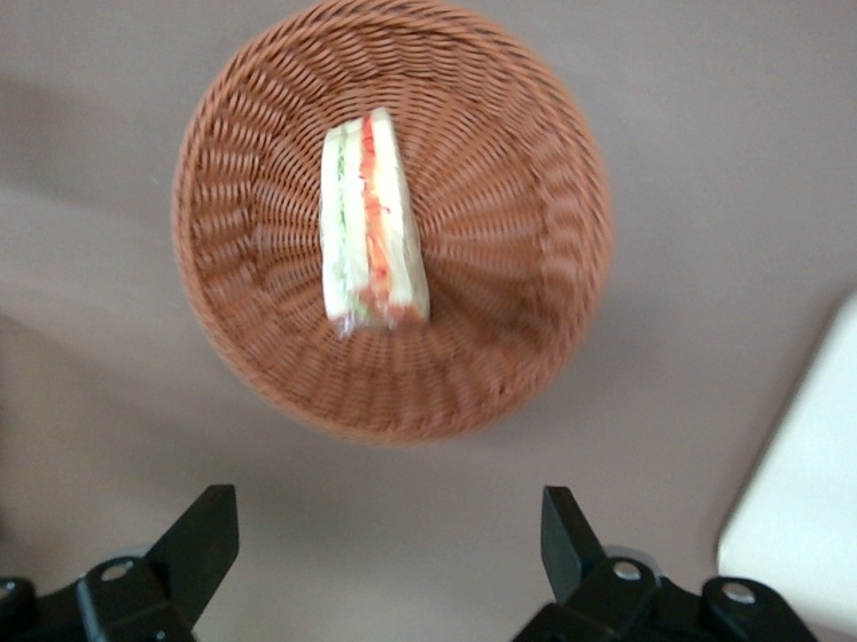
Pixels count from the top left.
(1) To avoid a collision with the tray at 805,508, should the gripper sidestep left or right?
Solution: left
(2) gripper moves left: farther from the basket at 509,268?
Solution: yes
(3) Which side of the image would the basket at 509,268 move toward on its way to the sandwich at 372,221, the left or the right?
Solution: left
